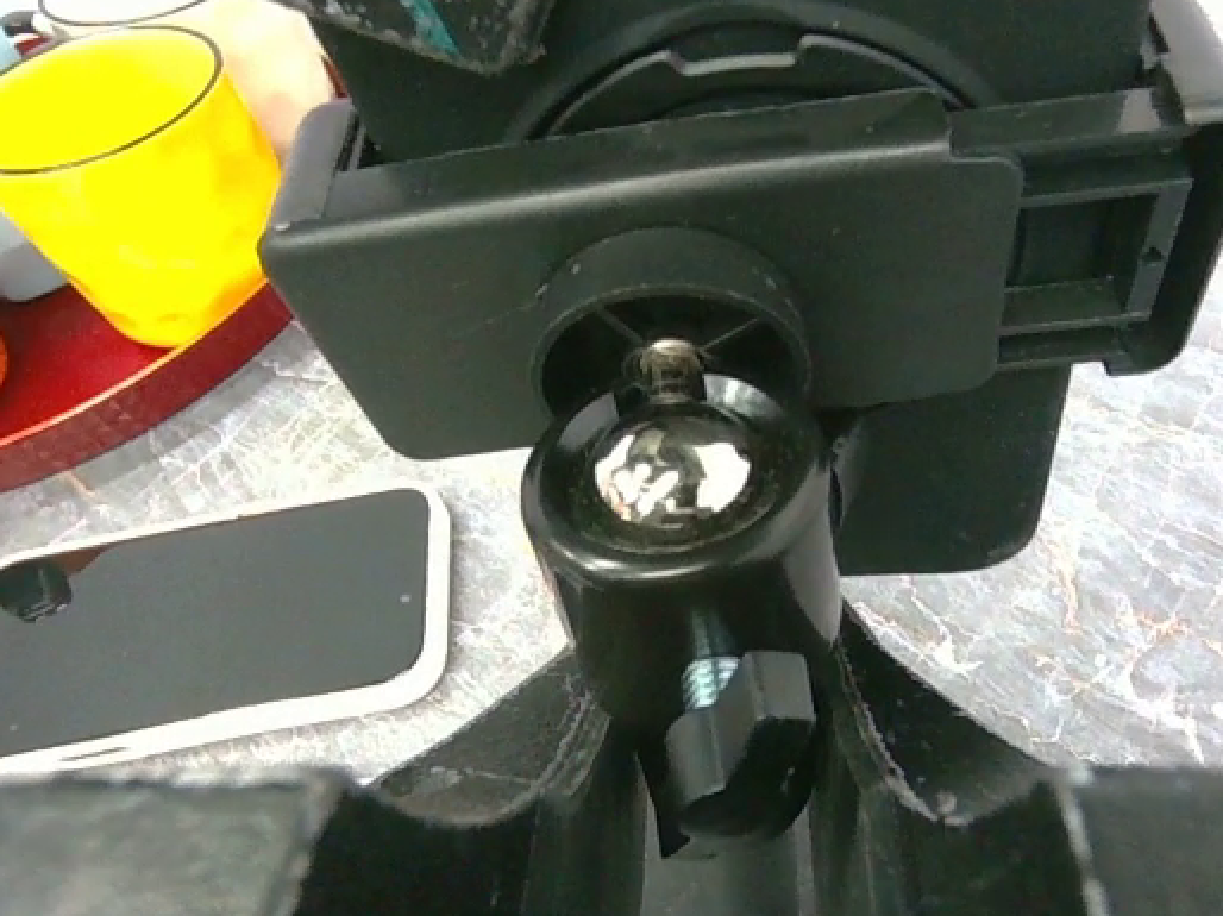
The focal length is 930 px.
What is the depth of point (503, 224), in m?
0.08
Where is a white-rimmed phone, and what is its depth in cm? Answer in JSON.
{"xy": [267, 617], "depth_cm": 27.4}
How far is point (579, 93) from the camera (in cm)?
8.7
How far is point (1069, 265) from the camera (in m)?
0.10
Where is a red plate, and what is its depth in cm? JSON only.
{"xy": [93, 412], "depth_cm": 31.3}
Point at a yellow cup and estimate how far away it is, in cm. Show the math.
Position in the image: (132, 162)
Edge pixels: (62, 46), (214, 326)
Size in the image = sqrt((214 - 62)^2 + (326 - 46)^2) = 319 px
Physical size ≈ 11.0 cm
Distance from the camera = focal length * physical size / size in the image = 930 * 11.0 / 319 = 32.1 cm
